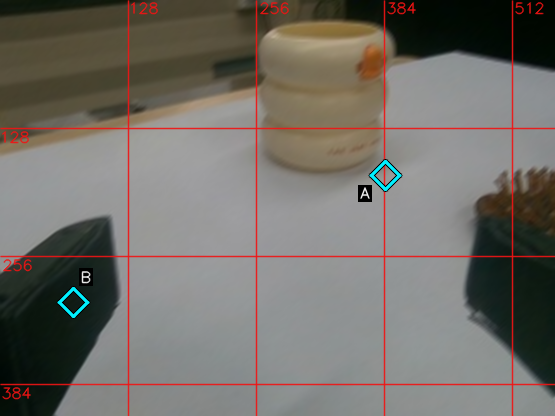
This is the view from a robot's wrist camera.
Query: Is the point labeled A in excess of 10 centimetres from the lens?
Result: Yes.
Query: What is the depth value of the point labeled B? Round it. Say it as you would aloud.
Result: Seven centimetres.
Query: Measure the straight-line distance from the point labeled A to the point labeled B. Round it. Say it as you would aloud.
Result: Twenty-seven centimetres.
